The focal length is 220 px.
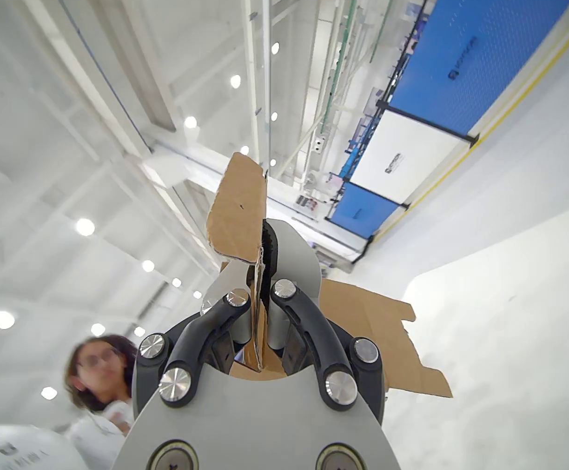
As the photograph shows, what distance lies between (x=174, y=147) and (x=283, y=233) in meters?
3.485

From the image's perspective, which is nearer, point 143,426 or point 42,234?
point 143,426

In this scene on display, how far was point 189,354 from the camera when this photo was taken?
2.54 inches

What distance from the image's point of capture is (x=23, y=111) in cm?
185.4

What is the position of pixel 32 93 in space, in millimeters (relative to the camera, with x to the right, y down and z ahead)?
(-2506, -1408, 1845)

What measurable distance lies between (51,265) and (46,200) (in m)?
0.970

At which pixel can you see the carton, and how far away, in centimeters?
(239, 212), 9.7 centimeters

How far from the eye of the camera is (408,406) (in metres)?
0.462

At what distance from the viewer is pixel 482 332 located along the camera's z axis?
1.253ft

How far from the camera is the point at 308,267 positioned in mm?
109

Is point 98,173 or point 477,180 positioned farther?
point 98,173

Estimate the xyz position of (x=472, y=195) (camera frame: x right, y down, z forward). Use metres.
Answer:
(1.667, -0.351, 2.009)

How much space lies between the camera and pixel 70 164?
244.6cm

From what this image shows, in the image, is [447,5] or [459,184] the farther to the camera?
[459,184]

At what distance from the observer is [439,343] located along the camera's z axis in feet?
1.557

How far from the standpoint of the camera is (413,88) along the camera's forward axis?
2.273m

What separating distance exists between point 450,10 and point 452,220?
5.832 feet

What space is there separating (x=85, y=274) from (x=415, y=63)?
5.033 metres
